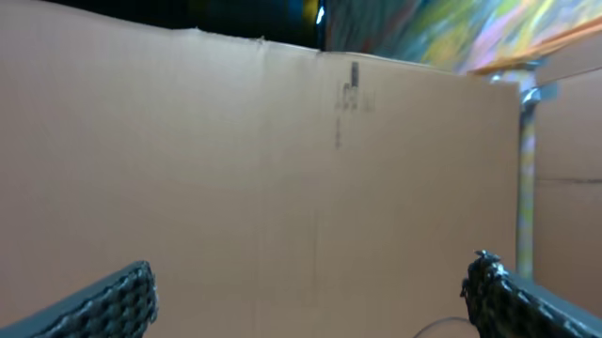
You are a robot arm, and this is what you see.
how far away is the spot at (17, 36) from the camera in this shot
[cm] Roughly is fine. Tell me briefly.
That's 55 cm.

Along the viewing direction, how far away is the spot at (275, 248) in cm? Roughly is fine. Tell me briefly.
About 70 cm from the camera.

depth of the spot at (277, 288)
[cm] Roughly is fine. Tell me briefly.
Somewhere near 69 cm.

